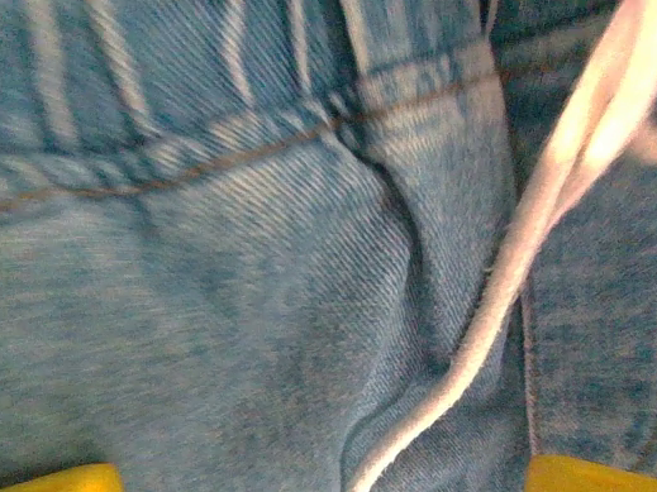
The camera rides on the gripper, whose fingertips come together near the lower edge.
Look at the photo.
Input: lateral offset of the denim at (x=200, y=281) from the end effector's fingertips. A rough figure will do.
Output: Left by 20 millimetres.
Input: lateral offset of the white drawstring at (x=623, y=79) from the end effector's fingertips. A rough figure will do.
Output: Right by 52 millimetres.
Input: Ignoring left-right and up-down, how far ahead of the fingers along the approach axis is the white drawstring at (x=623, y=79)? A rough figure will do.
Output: Roughly 24 millimetres.
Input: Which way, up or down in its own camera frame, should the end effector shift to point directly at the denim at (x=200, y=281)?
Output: Up.
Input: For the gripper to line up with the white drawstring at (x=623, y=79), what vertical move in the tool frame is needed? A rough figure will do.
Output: Up by 70 millimetres.
